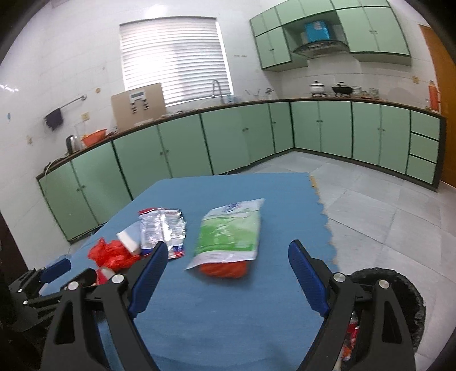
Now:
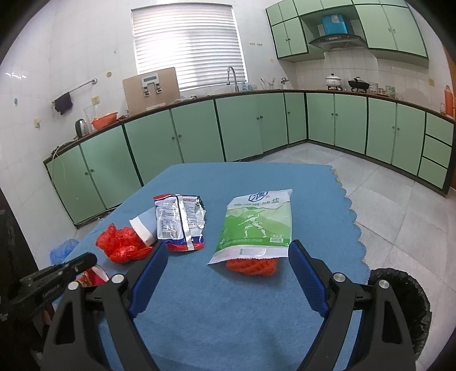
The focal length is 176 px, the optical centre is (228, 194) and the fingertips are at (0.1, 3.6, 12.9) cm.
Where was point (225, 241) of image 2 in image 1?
[199, 248]
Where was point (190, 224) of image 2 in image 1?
[172, 235]
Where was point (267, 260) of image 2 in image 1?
[234, 263]
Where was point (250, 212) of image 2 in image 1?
[222, 221]
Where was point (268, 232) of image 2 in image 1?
[236, 238]
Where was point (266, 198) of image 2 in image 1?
[238, 208]
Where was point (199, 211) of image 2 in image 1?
[180, 223]
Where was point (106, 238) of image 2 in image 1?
[97, 250]
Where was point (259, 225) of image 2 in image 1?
[229, 232]
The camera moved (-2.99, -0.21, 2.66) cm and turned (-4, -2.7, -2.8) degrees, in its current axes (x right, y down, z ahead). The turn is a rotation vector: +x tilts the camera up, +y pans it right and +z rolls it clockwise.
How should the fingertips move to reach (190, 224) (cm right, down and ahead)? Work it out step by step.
Match in image 1: (172, 235)
Lens distortion: too large to triangulate
Estimated depth ≈ 28.9 cm
Right of the camera = (x − centre x) × depth ÷ focal length = (190 − 228) × 28.9 ÷ 176 = -6.2 cm
Down from the camera = (y − centre y) × depth ÷ focal length = (224 − 194) × 28.9 ÷ 176 = 4.9 cm
Offset = (right, down, depth) − fingertips = (-6.2, 4.9, 28.9) − (0.1, 3.6, 12.9) = (-6.3, 1.3, 16.0) cm
Is that point where the fingertips would close? no
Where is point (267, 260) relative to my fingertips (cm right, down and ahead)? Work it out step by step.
Match in image 1: (234, 263)
Lens distortion: too large to triangulate
Estimated depth ≈ 18.2 cm
Right of the camera ≈ 4.4 cm
Down from the camera ≈ 7.3 cm
Offset = (right, down, depth) − fingertips = (4.4, 7.3, 18.2) − (0.1, 3.6, 12.9) = (4.3, 3.7, 5.3) cm
Is that point where the fingertips would close? no
